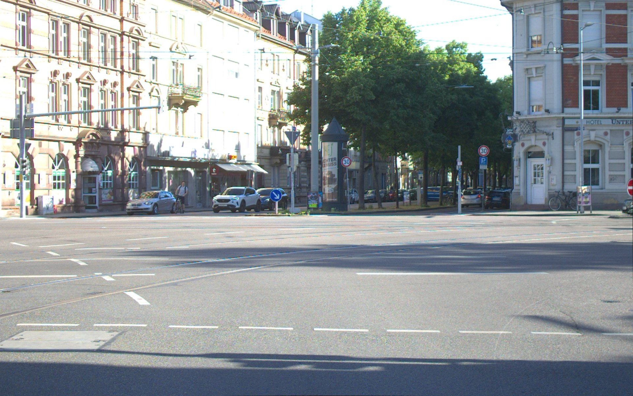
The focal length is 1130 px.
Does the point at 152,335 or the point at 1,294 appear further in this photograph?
the point at 1,294

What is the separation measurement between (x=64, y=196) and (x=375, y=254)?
4559 cm

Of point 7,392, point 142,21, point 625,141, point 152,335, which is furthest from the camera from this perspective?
point 142,21

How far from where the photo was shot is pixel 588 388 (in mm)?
8284

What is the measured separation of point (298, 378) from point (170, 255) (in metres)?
12.1

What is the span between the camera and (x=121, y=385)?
26.5ft

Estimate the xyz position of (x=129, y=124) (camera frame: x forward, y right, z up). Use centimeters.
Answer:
(7313, -1200, 445)

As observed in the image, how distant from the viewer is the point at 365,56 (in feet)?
217

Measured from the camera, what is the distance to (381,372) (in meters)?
8.70

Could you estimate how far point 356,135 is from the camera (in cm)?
6508

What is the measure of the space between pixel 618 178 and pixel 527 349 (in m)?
49.6

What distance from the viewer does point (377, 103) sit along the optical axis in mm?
68526

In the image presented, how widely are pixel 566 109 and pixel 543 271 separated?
135 ft

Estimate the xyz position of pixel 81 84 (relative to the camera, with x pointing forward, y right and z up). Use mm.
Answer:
(67220, -13880, 6482)

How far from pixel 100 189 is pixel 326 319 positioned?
196ft

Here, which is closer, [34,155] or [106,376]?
[106,376]

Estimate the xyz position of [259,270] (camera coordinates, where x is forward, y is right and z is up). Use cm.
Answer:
(1746, -84, -118)

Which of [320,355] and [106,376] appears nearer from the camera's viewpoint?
[106,376]

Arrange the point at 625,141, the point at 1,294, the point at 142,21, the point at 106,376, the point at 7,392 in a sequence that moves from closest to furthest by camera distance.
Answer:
1. the point at 7,392
2. the point at 106,376
3. the point at 1,294
4. the point at 625,141
5. the point at 142,21

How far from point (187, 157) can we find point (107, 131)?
10397 mm

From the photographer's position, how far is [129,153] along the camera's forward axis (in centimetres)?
7293

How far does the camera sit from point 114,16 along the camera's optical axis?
71.1m

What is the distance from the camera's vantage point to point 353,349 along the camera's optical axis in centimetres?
977
